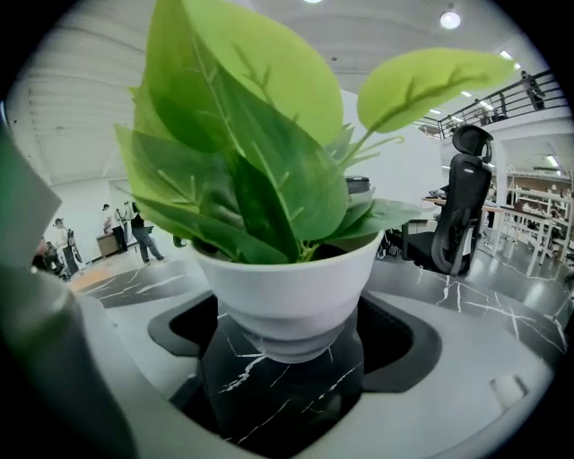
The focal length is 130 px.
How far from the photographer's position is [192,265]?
0.234 m

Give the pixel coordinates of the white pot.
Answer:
(287,287)

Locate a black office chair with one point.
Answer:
(468,206)

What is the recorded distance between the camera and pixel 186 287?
170mm

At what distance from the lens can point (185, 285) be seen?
17.0cm
